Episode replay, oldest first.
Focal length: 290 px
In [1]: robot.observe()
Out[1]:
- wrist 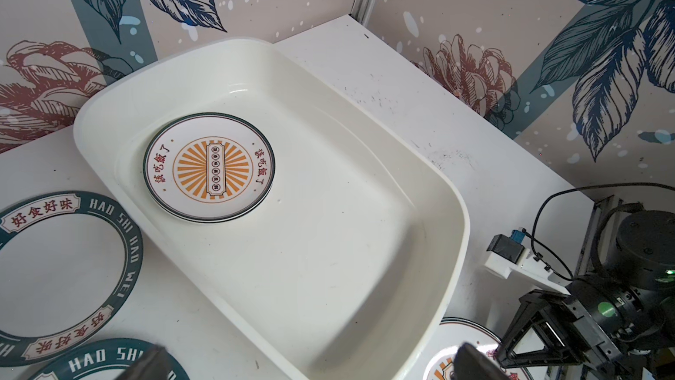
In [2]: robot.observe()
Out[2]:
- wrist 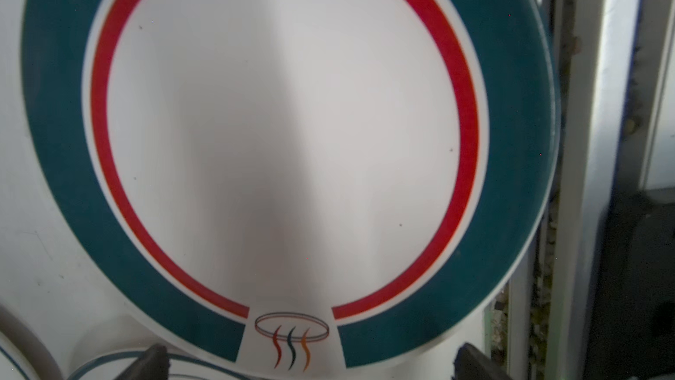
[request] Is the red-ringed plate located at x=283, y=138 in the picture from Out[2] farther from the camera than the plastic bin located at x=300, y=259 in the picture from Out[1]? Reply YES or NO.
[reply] NO.
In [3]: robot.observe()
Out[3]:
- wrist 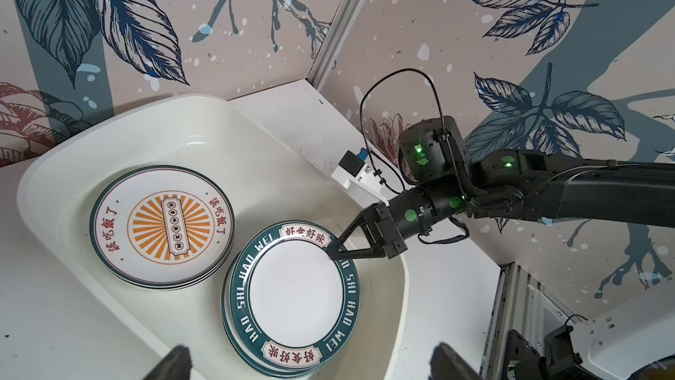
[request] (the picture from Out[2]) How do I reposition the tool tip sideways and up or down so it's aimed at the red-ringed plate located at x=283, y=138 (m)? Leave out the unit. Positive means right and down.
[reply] -0.008, -0.055
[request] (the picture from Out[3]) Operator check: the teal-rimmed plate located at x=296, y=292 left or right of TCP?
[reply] left
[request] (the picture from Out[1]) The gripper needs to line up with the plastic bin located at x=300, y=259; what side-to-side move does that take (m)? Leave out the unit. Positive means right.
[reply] -0.009
